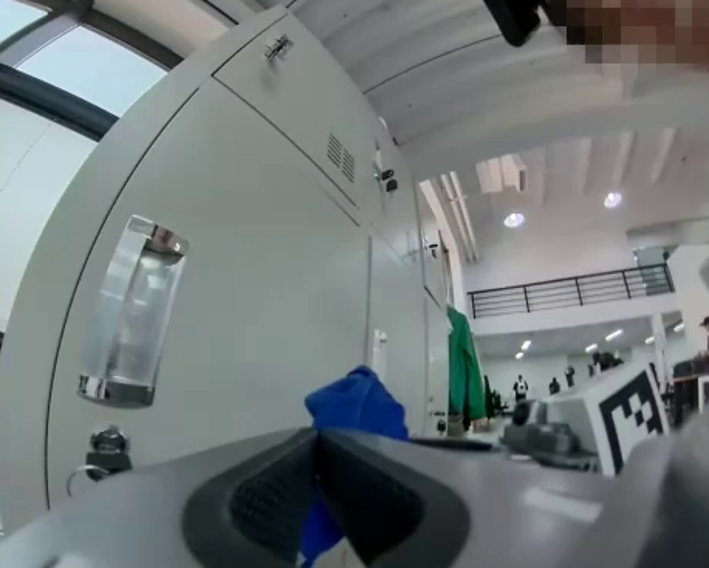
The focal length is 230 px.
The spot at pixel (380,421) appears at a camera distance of 13.3 cm.
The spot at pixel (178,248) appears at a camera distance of 12.5 cm.
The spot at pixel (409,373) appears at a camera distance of 42.6 cm.
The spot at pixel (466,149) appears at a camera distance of 154.1 cm.
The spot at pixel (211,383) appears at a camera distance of 12.5 cm.
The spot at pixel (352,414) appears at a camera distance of 11.9 cm.
